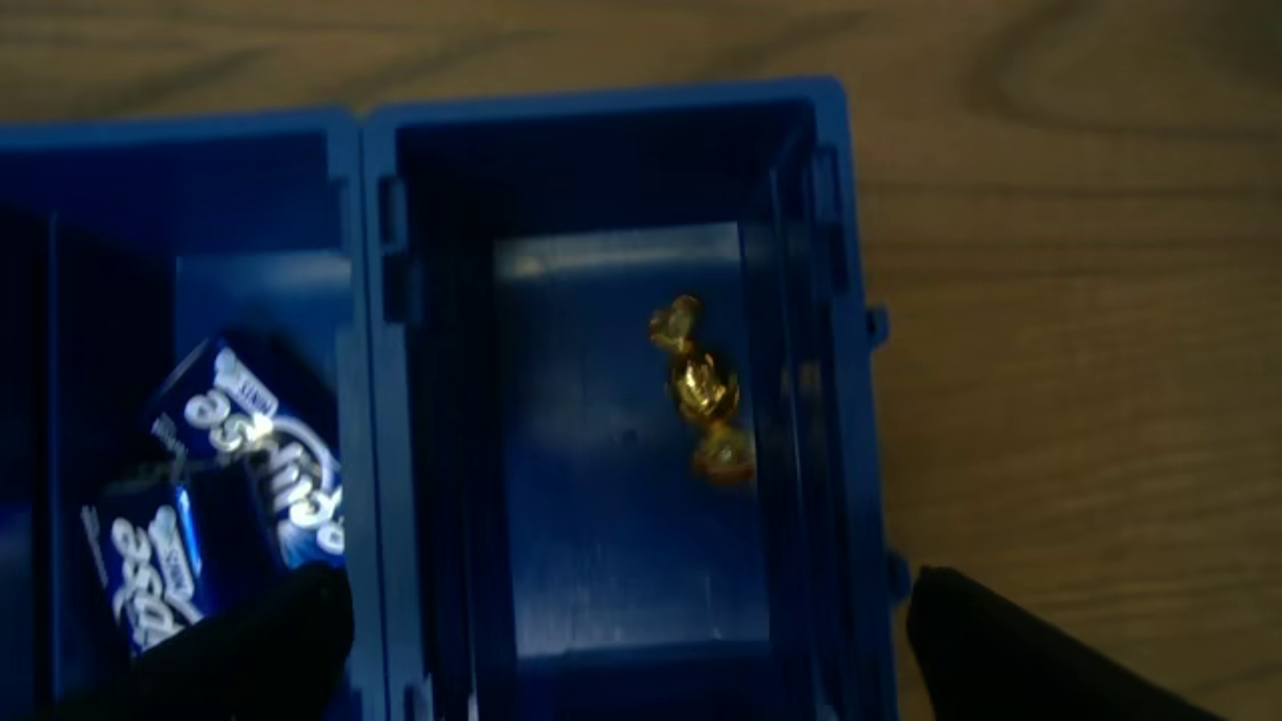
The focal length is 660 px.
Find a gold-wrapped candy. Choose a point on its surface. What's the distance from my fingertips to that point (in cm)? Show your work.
Where the fingertips would meet: pixel (639, 568), depth ≈ 9.9 cm
Gold-wrapped candy: pixel (702, 377), depth ≈ 20.4 cm
Ahead = object depth − fingertip depth = 20.4 − 9.9 = 10.5 cm
Right of the fingertips ≈ 2.0 cm
Down from the fingertips ≈ -2.7 cm
Distance = √(ahead² + right² + down²) = √(10.5² + 2.0² + (-2.7)²) = 11.0 cm
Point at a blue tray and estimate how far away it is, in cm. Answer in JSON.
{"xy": [461, 241], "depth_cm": 17.8}
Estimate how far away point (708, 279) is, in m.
0.216
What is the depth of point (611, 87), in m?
0.224
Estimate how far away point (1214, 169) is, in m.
0.228
